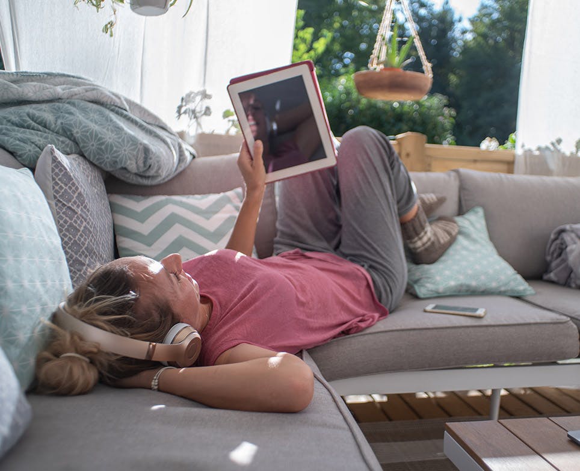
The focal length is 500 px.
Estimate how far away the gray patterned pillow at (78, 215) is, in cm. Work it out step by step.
Edges: (51, 145), (95, 268)
Real size ~ 35.1 cm
Size in pixels = sqrt((95 - 51)**2 + (268 - 145)**2) = 131 px
Depth = focal length * real size / size in pixels = 500 * 35.1 / 131 = 134.0 cm
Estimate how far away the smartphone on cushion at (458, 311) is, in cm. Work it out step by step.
Edges: (424, 307), (486, 313)
Real size ~ 19.9 cm
Size in pixels = sqrt((486 - 424)**2 + (313 - 307)**2) = 62 px
Depth = focal length * real size / size in pixels = 500 * 19.9 / 62 = 160.5 cm
